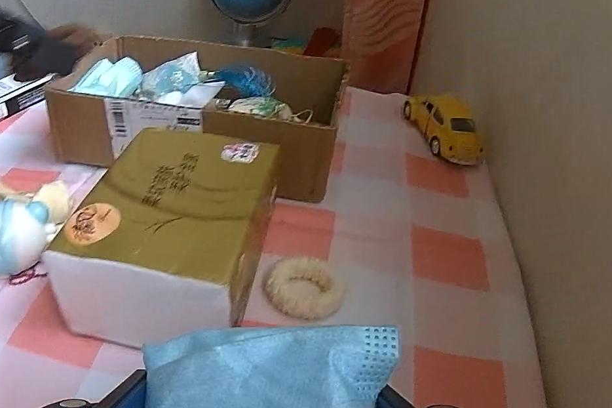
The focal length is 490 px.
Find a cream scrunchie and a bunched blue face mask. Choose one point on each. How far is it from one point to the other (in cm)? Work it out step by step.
Cream scrunchie: at (303, 288), depth ≈ 29.2 cm
Bunched blue face mask: at (270, 398), depth ≈ 11.5 cm
Difference in the image plane ≈ 3.1 cm
Depth difference = 29.2 − 11.5 = 17.7 cm
Total distance = √(difference in the image plane² + depth difference²) = √(3.1² + 17.7²) = 18.0 cm
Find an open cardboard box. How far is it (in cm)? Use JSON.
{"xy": [279, 137], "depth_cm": 31.9}
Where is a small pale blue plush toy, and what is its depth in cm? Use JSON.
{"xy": [12, 237], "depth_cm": 26.2}
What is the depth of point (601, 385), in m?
0.196
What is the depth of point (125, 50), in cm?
43.4
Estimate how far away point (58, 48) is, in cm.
18.4
